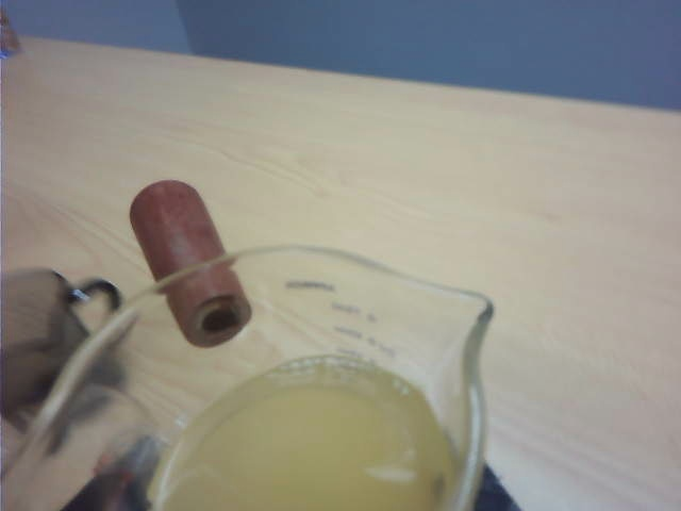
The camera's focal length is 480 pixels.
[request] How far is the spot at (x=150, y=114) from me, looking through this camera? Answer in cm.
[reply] 54.9 cm
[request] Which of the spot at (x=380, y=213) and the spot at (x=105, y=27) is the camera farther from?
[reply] the spot at (x=105, y=27)
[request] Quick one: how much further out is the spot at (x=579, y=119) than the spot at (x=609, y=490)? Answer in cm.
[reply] 23.2 cm
